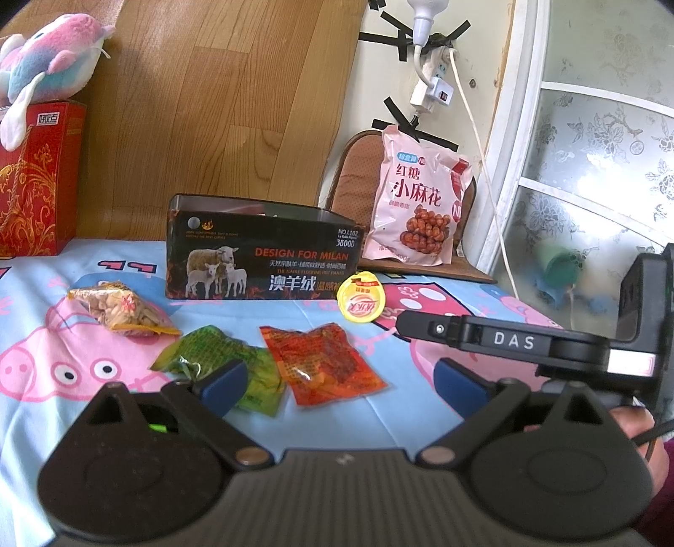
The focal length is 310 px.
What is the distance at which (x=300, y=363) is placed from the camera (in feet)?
0.69

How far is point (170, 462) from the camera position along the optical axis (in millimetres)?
52

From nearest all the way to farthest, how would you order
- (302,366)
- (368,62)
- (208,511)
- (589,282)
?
1. (208,511)
2. (302,366)
3. (368,62)
4. (589,282)

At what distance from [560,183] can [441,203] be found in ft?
1.06

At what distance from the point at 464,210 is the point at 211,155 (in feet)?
1.84

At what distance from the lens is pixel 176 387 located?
0.08 m

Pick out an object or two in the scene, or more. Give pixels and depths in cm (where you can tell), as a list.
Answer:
- peanut packet [122, 312]: 17.5 cm
- green packet [217, 362]
- red packet [324, 362]: 21.8 cm
- open black box [261, 248]: 27.9 cm
- yellow jelly cup [362, 301]: 30.2 cm

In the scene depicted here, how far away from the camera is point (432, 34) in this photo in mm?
440

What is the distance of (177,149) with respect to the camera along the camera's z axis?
382mm

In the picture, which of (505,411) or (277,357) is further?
(277,357)

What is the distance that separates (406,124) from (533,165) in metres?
0.34

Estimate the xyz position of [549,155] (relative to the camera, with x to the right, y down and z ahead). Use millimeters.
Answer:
(472, -310, 559)

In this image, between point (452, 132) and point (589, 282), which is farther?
point (452, 132)

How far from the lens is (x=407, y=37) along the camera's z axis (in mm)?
449

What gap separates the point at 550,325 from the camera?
438mm

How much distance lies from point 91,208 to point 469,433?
0.52m

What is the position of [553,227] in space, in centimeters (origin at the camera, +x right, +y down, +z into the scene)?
(46.6, -14.0, 57.7)

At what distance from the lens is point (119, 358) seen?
16.8 cm
